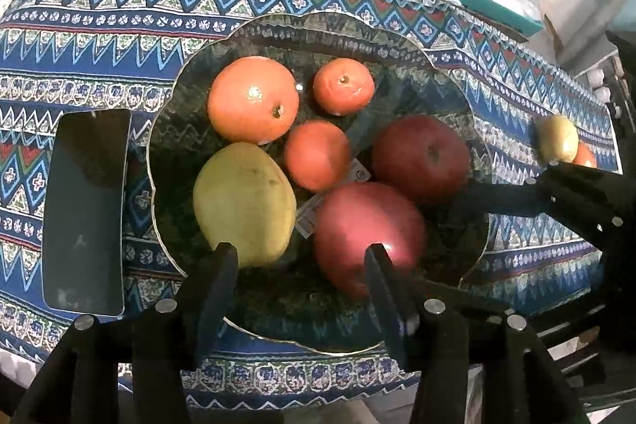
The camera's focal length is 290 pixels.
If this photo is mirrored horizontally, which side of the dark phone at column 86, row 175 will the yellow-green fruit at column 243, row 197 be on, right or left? Left.
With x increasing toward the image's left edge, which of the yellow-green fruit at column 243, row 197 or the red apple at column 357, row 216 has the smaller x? The red apple.
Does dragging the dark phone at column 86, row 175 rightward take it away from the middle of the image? No.
